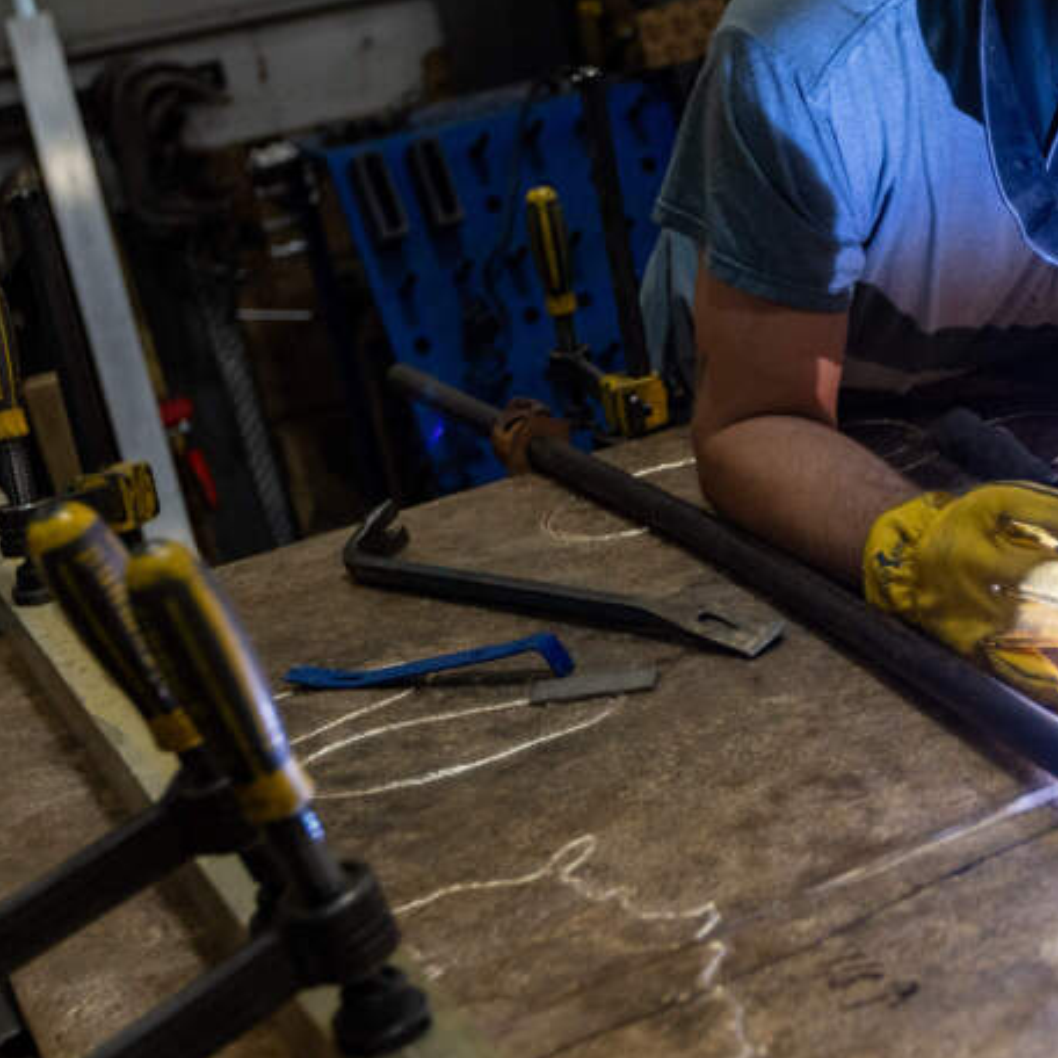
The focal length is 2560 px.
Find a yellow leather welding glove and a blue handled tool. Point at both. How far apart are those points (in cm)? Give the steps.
Yellow leather welding glove: pixel (1003, 578), depth ≈ 172.9 cm
Blue handled tool: pixel (432, 664), depth ≈ 187.9 cm
Offset across the image ≈ 41.4 cm
Depth offset = 187.9 - 172.9 = 15.0 cm
Total distance = √(offset across the image² + depth offset²) = √(41.4² + 15.0²) = 44.0 cm
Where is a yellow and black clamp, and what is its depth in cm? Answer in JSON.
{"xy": [277, 801], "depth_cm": 132.6}
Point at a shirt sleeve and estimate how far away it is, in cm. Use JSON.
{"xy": [764, 182], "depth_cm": 197.4}
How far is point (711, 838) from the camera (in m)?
1.621
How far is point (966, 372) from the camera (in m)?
2.363
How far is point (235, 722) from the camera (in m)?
1.310
